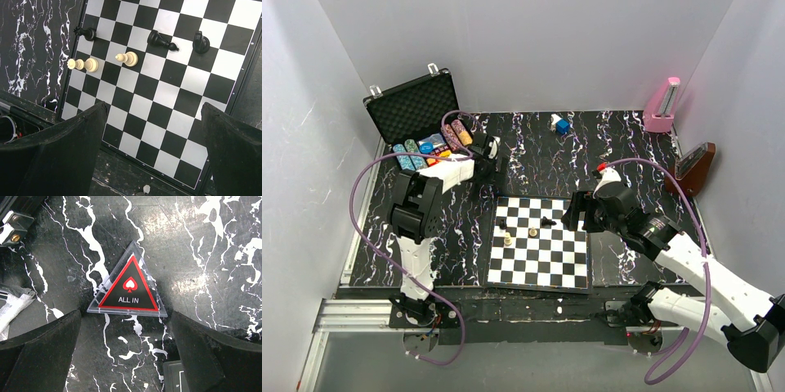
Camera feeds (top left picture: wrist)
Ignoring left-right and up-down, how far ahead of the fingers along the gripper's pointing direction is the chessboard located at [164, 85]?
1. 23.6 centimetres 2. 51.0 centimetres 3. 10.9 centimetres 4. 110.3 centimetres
3. 10.9 centimetres
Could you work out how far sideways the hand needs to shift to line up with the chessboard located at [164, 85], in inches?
0.6 inches right
